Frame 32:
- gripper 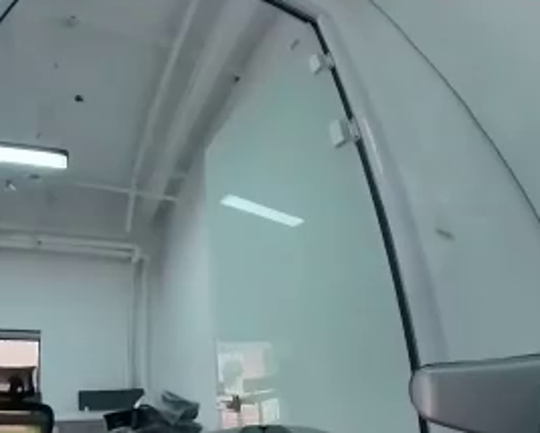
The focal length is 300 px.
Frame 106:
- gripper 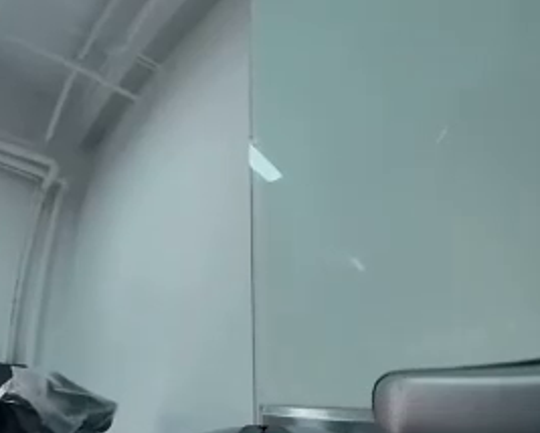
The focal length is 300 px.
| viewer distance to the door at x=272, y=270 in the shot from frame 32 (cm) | 106 |
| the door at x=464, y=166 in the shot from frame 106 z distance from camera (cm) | 28 |
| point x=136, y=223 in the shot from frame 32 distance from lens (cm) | 435 |
